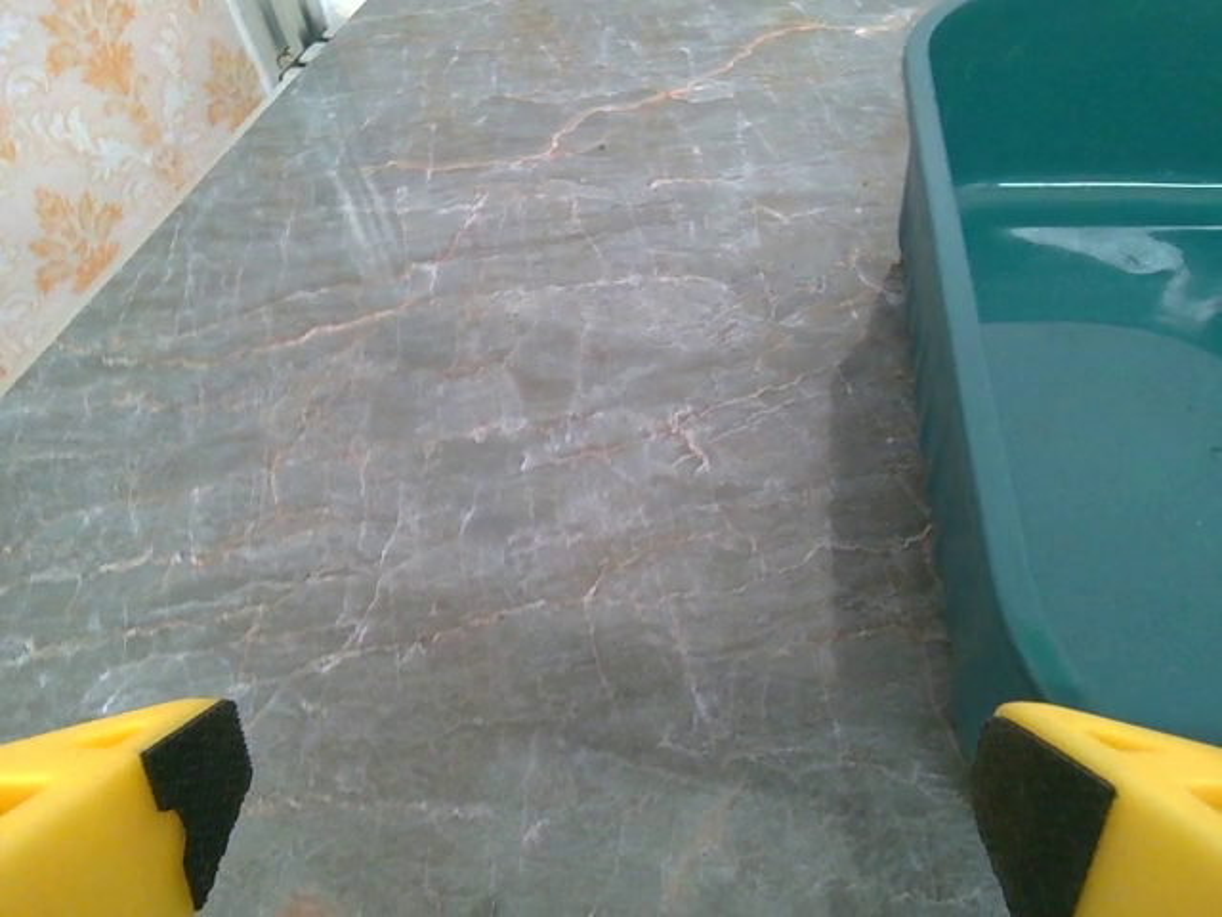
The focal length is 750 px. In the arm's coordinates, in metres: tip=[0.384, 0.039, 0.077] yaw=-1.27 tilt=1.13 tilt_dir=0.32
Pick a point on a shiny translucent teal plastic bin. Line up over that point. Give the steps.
Shiny translucent teal plastic bin: at (1062, 214)
Spot straight below the gripper: (633, 855)
Error right in the picture ≈ 0.144 m
Error up in the picture ≈ 0.183 m
Picture right, in the arm's axes = (cos(yaw), sin(yaw)) = (cos(-1.27), sin(-1.27)) = (0.296, -0.955)
Picture up, in the arm's axes = (-sin(yaw), cos(yaw)) = (0.955, 0.296)
Move = error right * picture right + error up * picture up = 0.144 * (0.296, -0.955) + 0.183 * (0.955, 0.296) = (0.217, -0.083) m
Goal = tip + move = (0.384, 0.039) + (0.217, -0.083) = (0.601, -0.044) m
Distance to move = sqrt(0.217^2 + (-0.083)^2) = 0.232 m
Lined up already (within 0.02 m)? 0.232 >= 0.02, so no
